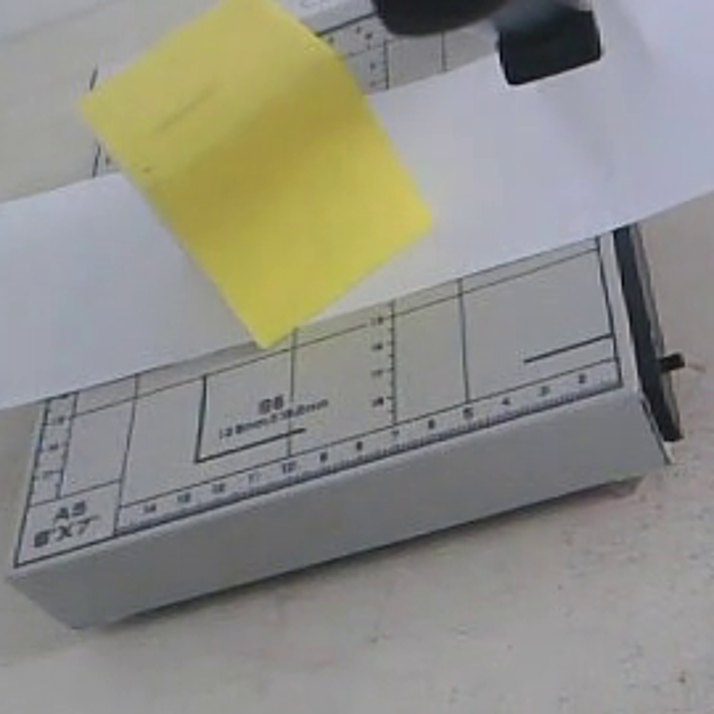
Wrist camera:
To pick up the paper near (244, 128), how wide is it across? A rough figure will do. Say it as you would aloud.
Six centimetres.
